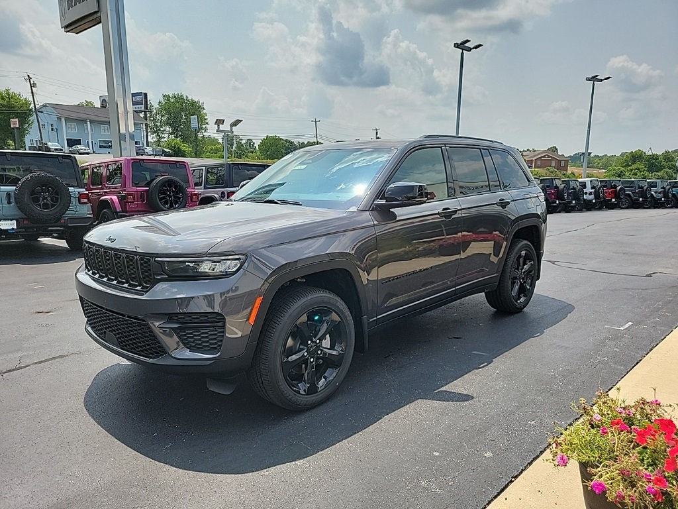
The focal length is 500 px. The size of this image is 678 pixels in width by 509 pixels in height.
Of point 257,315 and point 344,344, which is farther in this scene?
point 344,344

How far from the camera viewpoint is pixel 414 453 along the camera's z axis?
2.78m

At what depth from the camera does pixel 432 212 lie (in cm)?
414

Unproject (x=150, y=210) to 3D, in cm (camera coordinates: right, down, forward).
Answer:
(-413, -97, 1103)

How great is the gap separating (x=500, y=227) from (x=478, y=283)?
617 mm

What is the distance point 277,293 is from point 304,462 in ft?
3.35

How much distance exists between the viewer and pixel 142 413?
10.7 feet

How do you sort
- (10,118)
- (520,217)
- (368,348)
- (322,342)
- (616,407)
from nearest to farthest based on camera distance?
(616,407) < (322,342) < (368,348) < (520,217) < (10,118)

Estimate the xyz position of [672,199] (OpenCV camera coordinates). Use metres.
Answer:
(18.64, -3.09, 28.12)

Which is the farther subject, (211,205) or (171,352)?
(211,205)

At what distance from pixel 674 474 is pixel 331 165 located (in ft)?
10.6

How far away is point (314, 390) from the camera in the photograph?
3299mm

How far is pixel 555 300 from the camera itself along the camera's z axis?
6.13 metres

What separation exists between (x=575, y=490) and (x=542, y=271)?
6.01 meters

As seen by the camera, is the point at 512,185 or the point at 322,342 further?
the point at 512,185

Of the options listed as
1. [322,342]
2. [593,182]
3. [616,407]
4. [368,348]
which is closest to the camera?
[616,407]

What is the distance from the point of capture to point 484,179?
4957mm

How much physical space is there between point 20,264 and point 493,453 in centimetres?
880

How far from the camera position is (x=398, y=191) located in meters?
3.57

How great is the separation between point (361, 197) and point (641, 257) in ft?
26.6

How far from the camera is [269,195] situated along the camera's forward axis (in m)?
4.21

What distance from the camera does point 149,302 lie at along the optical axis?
2.84 meters

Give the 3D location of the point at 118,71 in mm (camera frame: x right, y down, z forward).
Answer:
(-6732, -5561, 15336)
